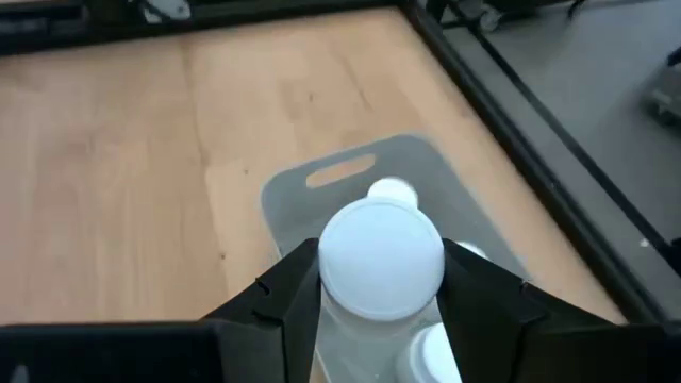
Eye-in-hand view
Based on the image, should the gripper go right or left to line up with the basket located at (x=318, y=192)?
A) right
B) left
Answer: B
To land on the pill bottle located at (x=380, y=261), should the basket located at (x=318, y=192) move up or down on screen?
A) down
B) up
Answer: A
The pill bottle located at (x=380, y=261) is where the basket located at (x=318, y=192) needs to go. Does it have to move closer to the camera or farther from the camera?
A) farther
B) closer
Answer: B
